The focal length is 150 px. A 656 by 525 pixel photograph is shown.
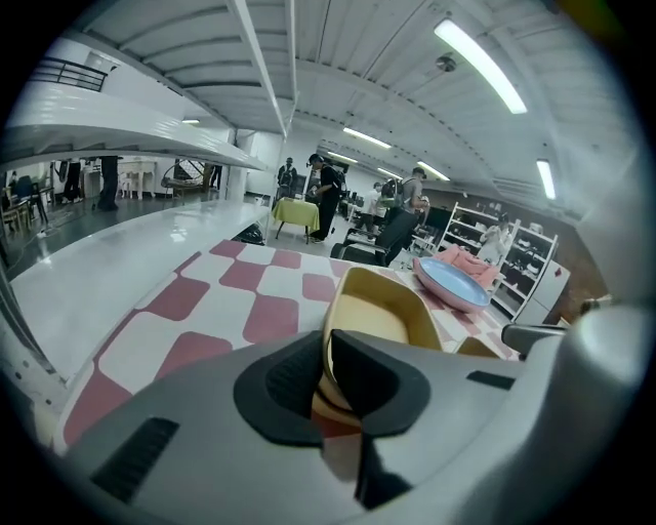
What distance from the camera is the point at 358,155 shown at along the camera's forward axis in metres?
4.557

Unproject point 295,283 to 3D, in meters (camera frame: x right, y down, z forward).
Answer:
(-0.054, 0.046, 0.272)

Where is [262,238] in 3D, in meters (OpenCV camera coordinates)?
(-0.715, -0.220, 1.678)

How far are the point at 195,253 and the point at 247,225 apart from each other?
79.0 centimetres

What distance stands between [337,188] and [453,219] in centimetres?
386.4

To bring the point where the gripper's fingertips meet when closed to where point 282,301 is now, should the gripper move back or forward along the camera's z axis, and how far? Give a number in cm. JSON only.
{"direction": "forward", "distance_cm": 11.1}

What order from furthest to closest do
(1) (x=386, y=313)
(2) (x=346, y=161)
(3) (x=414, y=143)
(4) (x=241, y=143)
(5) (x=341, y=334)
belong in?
(2) (x=346, y=161), (3) (x=414, y=143), (4) (x=241, y=143), (1) (x=386, y=313), (5) (x=341, y=334)

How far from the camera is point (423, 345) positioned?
141 millimetres

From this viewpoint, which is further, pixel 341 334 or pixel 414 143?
pixel 414 143

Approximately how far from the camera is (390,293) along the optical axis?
0.201m

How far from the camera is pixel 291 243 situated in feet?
7.883

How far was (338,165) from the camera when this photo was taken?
15.524ft

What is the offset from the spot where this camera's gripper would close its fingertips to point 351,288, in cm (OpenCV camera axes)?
(2.6, -1.1, 9.7)

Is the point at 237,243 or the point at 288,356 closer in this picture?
the point at 288,356

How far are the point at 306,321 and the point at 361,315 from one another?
0.242 feet

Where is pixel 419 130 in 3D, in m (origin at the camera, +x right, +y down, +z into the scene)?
(1.983, -2.689, 2.408)

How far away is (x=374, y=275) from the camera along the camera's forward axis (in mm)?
200

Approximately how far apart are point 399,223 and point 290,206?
159.1 cm

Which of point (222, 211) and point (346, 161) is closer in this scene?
point (222, 211)

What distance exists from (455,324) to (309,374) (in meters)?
0.354

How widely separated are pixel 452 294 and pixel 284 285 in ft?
1.244

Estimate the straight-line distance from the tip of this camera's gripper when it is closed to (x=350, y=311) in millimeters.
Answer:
73

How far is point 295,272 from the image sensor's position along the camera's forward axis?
1.006 feet

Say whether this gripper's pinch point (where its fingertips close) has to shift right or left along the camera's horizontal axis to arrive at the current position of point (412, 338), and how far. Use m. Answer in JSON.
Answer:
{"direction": "right", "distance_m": 0.095}

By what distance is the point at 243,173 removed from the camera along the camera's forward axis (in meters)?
1.551

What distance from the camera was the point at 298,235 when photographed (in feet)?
9.244

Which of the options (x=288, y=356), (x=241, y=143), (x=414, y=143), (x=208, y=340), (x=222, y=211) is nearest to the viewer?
(x=288, y=356)
